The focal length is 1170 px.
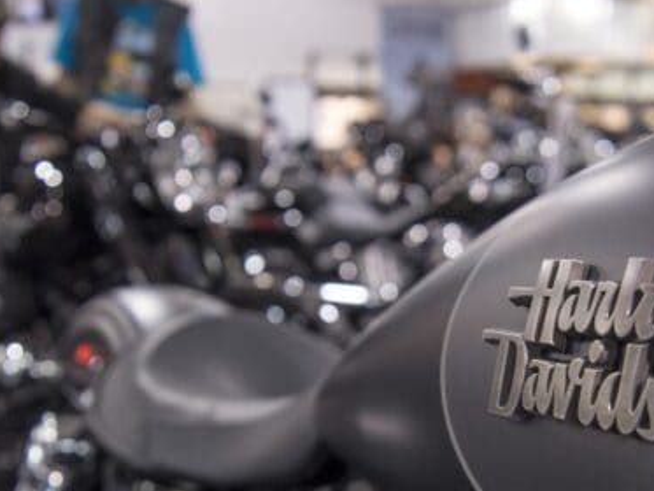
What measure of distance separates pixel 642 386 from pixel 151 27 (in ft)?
12.2

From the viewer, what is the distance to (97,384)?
1.58 m

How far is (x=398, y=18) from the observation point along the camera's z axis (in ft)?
63.0

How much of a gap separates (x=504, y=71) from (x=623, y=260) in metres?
18.6

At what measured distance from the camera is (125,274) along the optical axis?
3.56m

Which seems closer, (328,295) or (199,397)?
(199,397)

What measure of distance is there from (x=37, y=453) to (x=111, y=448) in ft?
1.15

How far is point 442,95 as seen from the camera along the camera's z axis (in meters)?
12.5

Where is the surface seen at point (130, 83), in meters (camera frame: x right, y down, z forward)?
(-0.68, -0.56, 4.13)

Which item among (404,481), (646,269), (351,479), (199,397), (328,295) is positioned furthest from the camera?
(328,295)

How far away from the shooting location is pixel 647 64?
63.1ft

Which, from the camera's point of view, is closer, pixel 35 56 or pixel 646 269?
pixel 646 269

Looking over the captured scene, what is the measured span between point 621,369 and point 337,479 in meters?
0.56

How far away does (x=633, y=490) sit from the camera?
0.64 metres

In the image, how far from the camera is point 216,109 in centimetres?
1646

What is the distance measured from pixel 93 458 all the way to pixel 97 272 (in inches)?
78.6

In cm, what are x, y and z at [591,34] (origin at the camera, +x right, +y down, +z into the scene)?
(419, -334, 1848)

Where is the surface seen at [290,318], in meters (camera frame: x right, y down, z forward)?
(-0.11, 0.22, 3.53)

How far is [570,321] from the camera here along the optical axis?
679 millimetres

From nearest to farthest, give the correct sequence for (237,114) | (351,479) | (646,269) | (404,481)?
(646,269), (404,481), (351,479), (237,114)

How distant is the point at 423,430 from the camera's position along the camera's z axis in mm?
831

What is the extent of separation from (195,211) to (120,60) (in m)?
0.83

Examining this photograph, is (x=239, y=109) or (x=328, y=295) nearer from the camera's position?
(x=328, y=295)
